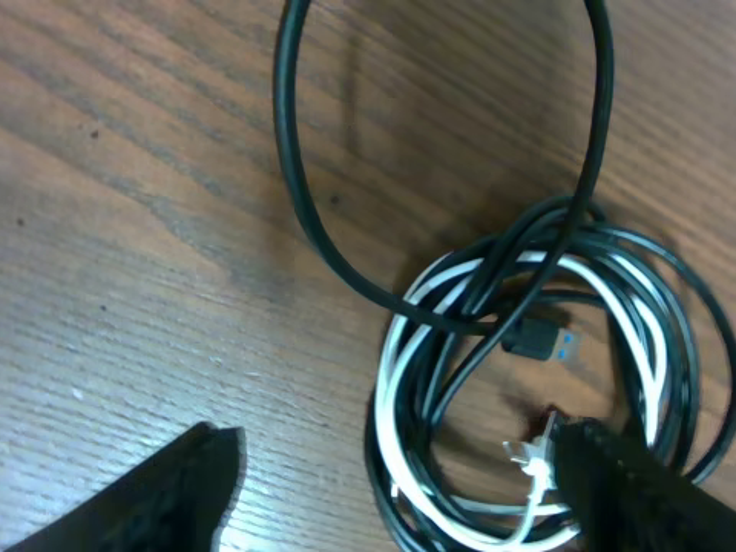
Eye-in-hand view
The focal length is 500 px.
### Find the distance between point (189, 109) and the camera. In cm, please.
About 15.7cm.

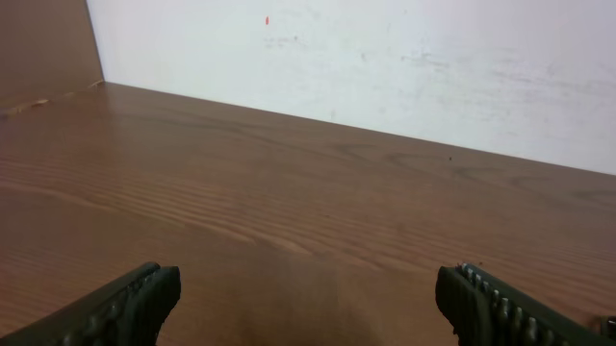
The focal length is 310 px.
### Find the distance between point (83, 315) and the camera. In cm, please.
About 6.2cm.

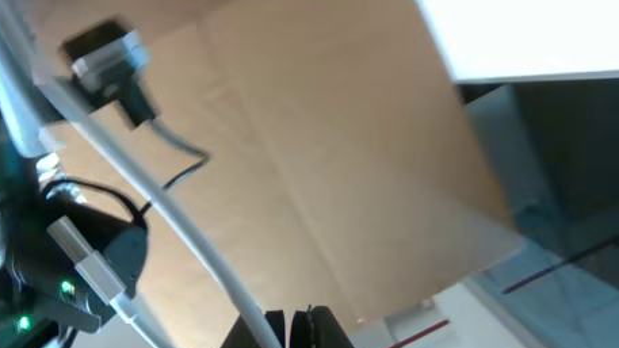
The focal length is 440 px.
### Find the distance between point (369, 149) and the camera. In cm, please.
About 97.2cm.

